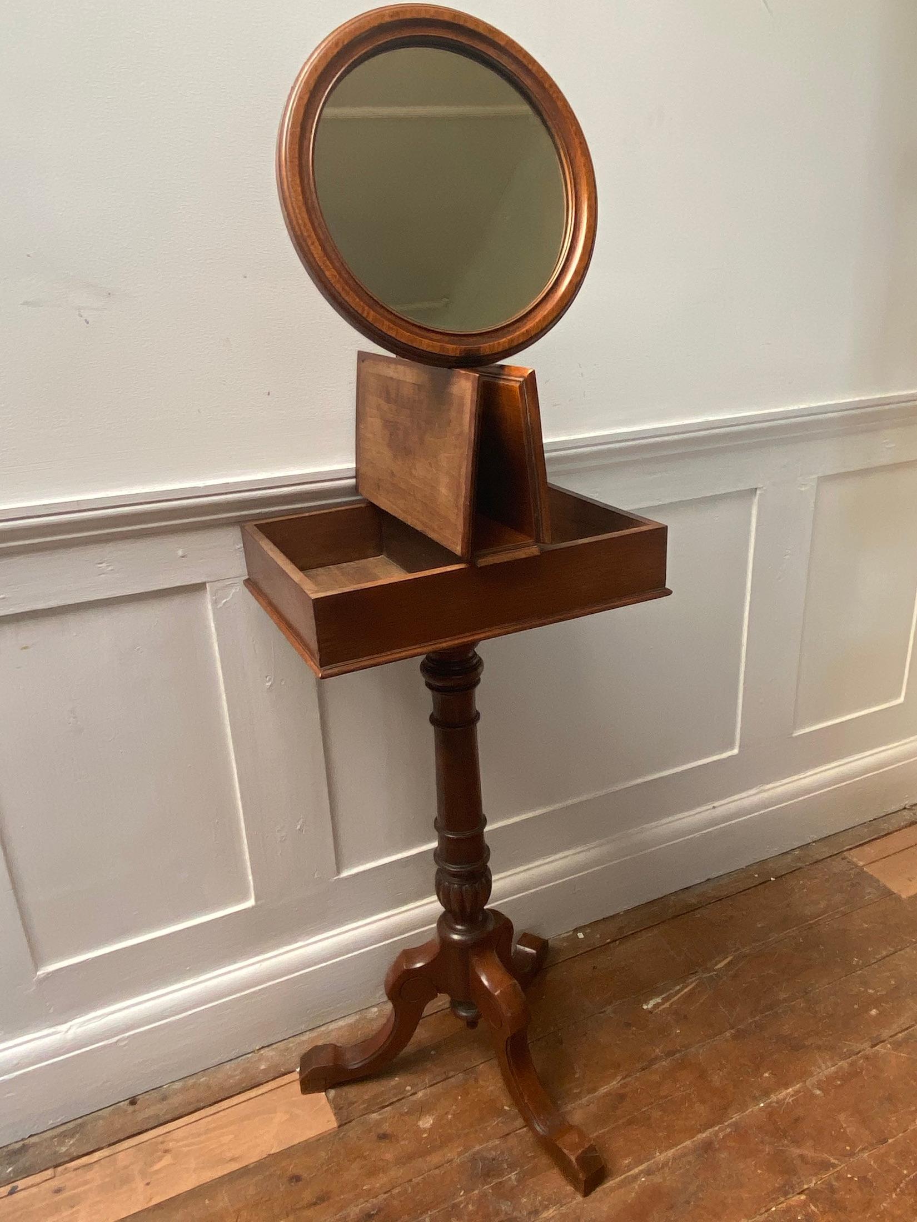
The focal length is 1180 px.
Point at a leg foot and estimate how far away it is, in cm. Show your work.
Pixel: (524, 1074)
Edge pixels: (473, 950), (586, 1194)
Apparent span = √((586 - 473)² + (1194 - 950)²) = 269 px
Physical span ≈ 31.5 cm
Depth = focal length · physical span / apparent span = 1180 · 31.5 / 269 = 138.2 cm
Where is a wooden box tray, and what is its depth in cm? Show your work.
Pixel: (433, 590)
Edge pixels: (253, 594), (664, 565)
Apparent span = √((664 - 253)² + (594 - 565)²) = 412 px
Physical span ≈ 40.2 cm
Depth = focal length · physical span / apparent span = 1180 · 40.2 / 412 = 115.1 cm
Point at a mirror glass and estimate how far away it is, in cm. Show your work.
Pixel: (440, 188)
Edge pixels: (374, 56), (506, 320)
Apparent span = √((506 - 374)² + (320 - 56)²) = 295 px
Physical span ≈ 27.7 cm
Depth = focal length · physical span / apparent span = 1180 · 27.7 / 295 = 110.8 cm
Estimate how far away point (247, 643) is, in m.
1.390
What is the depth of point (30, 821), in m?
1.341
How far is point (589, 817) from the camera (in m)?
1.699
